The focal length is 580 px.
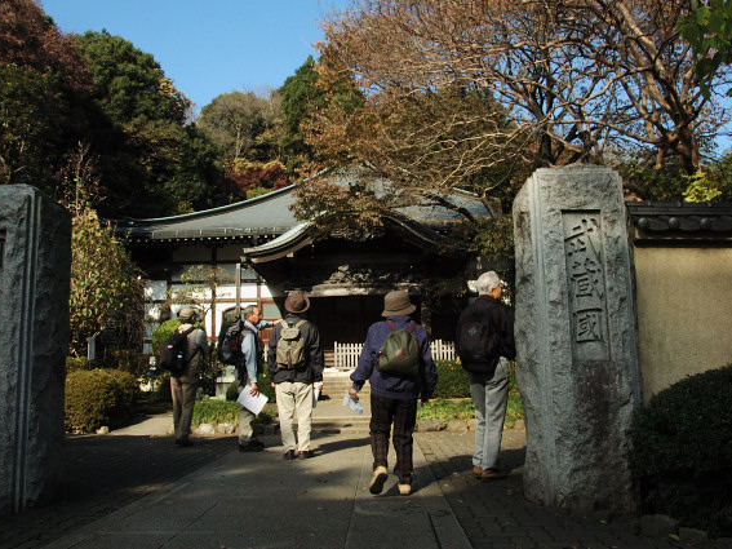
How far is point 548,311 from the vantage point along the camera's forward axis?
4.53 m

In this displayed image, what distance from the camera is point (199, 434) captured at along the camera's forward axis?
9794mm

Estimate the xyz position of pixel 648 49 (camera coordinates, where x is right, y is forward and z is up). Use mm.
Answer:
(4786, 9880, 3805)

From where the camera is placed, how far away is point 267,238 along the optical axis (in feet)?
55.4

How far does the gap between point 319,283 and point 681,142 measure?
9203 mm

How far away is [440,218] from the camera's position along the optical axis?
660 inches

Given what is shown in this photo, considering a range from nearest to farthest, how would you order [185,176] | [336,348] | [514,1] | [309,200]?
[514,1] → [309,200] → [336,348] → [185,176]

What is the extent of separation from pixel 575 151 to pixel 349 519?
9.94 metres

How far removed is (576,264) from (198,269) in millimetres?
14423

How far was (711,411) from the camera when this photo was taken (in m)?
3.77

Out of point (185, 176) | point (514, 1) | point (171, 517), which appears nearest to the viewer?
point (171, 517)

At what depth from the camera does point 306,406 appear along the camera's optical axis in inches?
264

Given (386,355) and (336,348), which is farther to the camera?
(336,348)

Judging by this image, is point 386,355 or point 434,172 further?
point 434,172

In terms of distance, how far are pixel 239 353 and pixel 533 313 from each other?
409cm

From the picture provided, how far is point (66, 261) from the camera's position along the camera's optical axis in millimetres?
5302

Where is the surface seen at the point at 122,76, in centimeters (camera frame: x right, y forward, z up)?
(-1187, 2806, 961)

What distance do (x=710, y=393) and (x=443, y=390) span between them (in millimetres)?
9718

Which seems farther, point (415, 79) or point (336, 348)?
point (336, 348)

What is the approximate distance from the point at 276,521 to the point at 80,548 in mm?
1271

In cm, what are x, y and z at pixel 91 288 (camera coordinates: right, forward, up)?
(-630, 1320, -32)

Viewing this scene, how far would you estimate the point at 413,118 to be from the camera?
11.8 metres

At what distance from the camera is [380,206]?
468 inches
